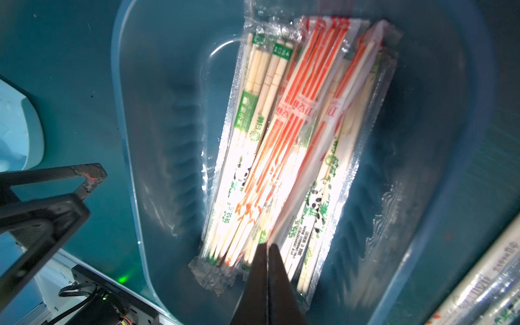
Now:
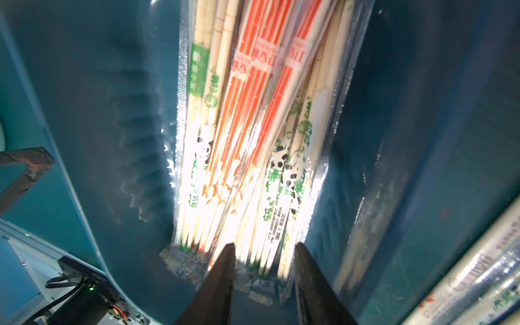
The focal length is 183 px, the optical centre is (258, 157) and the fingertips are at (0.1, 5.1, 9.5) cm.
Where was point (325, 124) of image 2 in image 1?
[349, 159]
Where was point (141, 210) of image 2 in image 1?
[177, 223]
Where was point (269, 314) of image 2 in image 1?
out of view
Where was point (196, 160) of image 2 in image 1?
[235, 182]
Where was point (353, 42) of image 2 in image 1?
[374, 100]
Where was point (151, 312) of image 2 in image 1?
[179, 317]
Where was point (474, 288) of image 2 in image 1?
[475, 305]
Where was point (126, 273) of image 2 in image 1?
[160, 281]
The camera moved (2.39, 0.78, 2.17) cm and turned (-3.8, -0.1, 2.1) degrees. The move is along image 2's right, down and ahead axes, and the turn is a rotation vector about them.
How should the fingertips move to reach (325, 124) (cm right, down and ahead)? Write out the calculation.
Same point in image 1: (349, 159)
Lens distortion: small
With the camera's turn undone = (349, 159) rotated by (3.8, 0.1, -2.1) degrees = (349, 143)
Shift in x = 349 - 325 = 24 px
Pixels from centre = 349 - 258 = 91 px
Depth = (focal length * move right - pixels from centre * move ahead) / shift = (183 * 2.39 - 91 * 2.17) / 24 = (437.37 - 197.47) / 24 = 239.9 / 24 = 10.0 cm
Right of the camera = (x - centre x) * depth / focal length = (325 - 258) * 10.0 / 183 = 3.7 cm
Down from the camera = (y - centre y) * depth / focal length = (124 - 157) * 10.0 / 183 = -1.8 cm
Offset = (right, down, depth) - fingertips = (3.7, -1.8, 10.0) - (0.1, 5.1, 9.5) = (3.6, -6.9, 0.5) cm
Between the fingers? no
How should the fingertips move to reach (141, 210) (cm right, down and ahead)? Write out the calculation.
Same point in image 1: (177, 223)
Lens distortion: small
With the camera's turn undone = (177, 223) rotated by (3.8, 0.1, -2.1) degrees = (181, 212)
Shift in x = 181 - 141 = 40 px
Pixels from centre = 181 - 258 = -77 px
Depth = (focal length * move right - pixels from centre * move ahead) / shift = (183 * 2.39 - (-77) * 2.17) / 40 = (437.37 - (-167.09)) / 40 = 604.46 / 40 = 15.1 cm
Right of the camera: about -9.8 cm
Down from the camera: about 4.1 cm
Offset = (right, down, depth) - fingertips = (-9.8, 4.1, 15.1) - (0.1, 5.1, 9.5) = (-9.9, -1.0, 5.6) cm
Between the fingers? no
